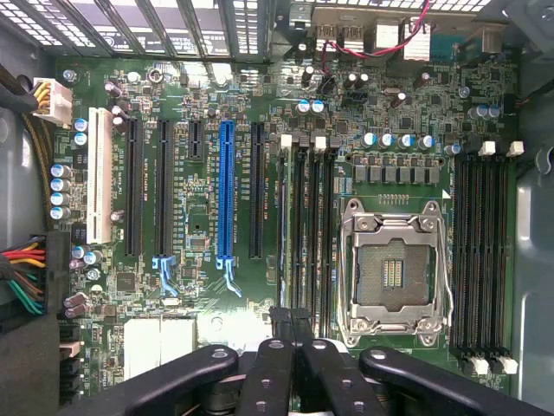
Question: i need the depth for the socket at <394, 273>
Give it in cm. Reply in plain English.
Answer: The distance between the lens and the socket at <394, 273> is 23.7cm.

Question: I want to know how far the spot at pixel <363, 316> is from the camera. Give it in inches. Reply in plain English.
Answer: The spot at pixel <363, 316> lies at roughly 9.2in from the camera.

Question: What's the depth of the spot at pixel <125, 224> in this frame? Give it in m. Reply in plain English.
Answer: The distance from the camera to the spot at pixel <125, 224> is 0.224m.

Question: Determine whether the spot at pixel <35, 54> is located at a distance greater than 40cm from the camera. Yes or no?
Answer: No.

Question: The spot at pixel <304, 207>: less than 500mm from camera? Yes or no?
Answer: Yes.

